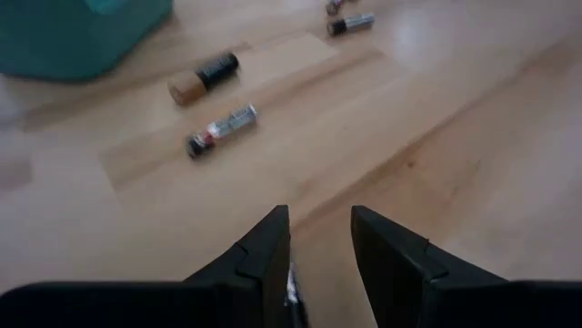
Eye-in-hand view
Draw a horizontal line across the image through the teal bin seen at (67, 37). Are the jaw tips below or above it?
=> below
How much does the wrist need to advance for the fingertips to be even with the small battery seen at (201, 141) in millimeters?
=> 51
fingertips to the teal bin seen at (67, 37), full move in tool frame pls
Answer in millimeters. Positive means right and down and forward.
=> (-141, -68, +88)
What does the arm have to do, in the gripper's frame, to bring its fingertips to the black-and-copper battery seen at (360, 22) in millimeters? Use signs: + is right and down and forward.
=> (+46, -85, +176)
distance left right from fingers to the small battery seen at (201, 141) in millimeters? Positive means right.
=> -58
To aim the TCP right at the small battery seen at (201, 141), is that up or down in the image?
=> up
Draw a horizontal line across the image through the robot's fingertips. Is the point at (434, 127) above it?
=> yes
